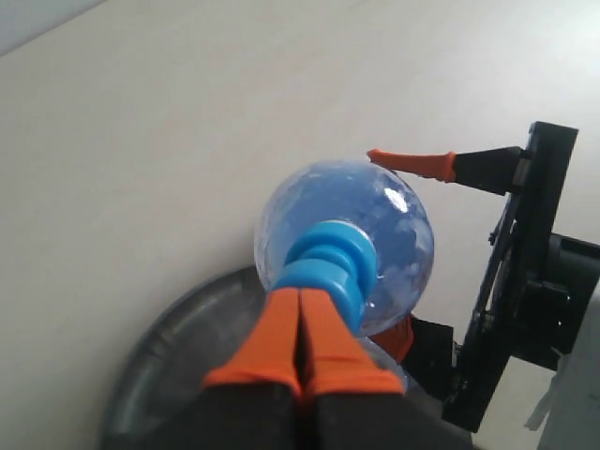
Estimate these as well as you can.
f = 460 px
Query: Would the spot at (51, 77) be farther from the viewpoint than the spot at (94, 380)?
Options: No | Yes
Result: Yes
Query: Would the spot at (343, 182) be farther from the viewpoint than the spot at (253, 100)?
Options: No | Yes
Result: No
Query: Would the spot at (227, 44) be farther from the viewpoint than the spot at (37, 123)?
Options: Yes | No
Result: Yes
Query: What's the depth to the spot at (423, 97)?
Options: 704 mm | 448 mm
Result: 448 mm
